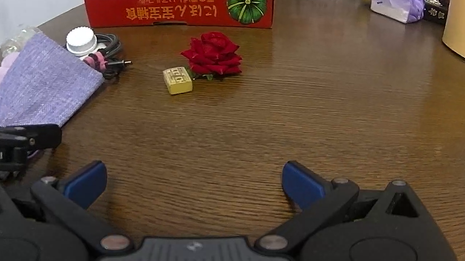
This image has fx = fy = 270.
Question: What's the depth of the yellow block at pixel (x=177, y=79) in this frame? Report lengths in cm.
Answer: 24.6 cm

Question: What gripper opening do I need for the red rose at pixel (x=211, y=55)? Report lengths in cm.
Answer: 5.4 cm

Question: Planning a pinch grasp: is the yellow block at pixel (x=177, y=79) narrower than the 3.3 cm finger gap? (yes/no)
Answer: yes

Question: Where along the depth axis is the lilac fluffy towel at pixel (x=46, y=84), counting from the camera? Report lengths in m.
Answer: 0.231 m

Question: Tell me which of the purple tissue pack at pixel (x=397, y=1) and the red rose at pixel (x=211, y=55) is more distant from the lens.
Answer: the purple tissue pack

